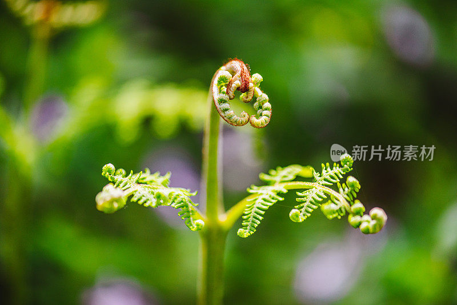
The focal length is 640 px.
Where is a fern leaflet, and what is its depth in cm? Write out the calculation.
Position in the image: (147, 193)
Edges: (102, 174), (203, 221)
Apparent size = √((203 − 102)² + (221 − 174)²) = 111 px
Physical size ≈ 3.5 cm
Distance from the camera = focal length × physical size / apparent size = 640 × 3.5 / 111 = 20.2 cm
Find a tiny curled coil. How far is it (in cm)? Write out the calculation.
Position in the image: (248, 91)
Edges: (221, 66), (261, 127)
Apparent size = √((261 − 221)² + (127 − 66)²) = 73 px
Physical size ≈ 2.4 cm
Distance from the camera = focal length × physical size / apparent size = 640 × 2.4 / 73 = 21.0 cm
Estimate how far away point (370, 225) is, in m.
0.193
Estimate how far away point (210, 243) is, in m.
0.227
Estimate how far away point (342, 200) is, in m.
0.200
